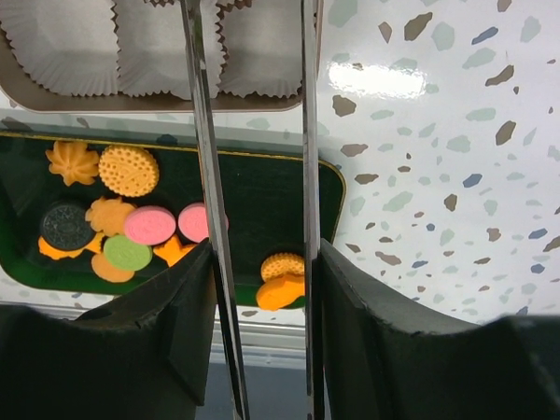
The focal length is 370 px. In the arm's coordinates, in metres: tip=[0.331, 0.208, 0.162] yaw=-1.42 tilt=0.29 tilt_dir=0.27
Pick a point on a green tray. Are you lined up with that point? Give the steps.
Green tray: pixel (9, 186)
Where the gripper would land: (274, 112)
Gap right in the image ≈ -0.233 m
Gap up in the image ≈ -0.070 m
Image right, in the arm's axes = (cos(yaw), sin(yaw)) = (cos(-1.42), sin(-1.42)) = (0.150, -0.989)
Image up, in the arm's axes = (-sin(yaw), cos(yaw)) = (0.989, 0.150)
Move = gap right × image right + gap up × image up = -0.233 × (0.150, -0.989) + (-0.070) × (0.989, 0.150) = (-0.104, 0.220) m
Goal = tip + move = (0.331, 0.208) + (-0.104, 0.220) = (0.227, 0.428) m
Distance to move = √((-0.104)² + 0.220²) = 0.243 m
Lined up (within 0.02 m)? 0.243 ≥ 0.02, so no
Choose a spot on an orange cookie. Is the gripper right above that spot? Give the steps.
Orange cookie: pixel (129, 172)
Where the gripper would land: (274, 112)
Gap right in the image ≈ -0.115 m
Gap up in the image ≈ -0.046 m
Image right, in the arm's axes = (cos(yaw), sin(yaw)) = (cos(-1.42), sin(-1.42)) = (0.150, -0.989)
Image up, in the arm's axes = (-sin(yaw), cos(yaw)) = (0.989, 0.150)
Move = gap right × image right + gap up × image up = -0.115 × (0.150, -0.989) + (-0.046) × (0.989, 0.150) = (-0.063, 0.107) m
Goal = tip + move = (0.331, 0.208) + (-0.063, 0.107) = (0.268, 0.315) m
Distance to move = √((-0.063)² + 0.107²) = 0.124 m
Lined up (within 0.02 m)? 0.124 ≥ 0.02, so no
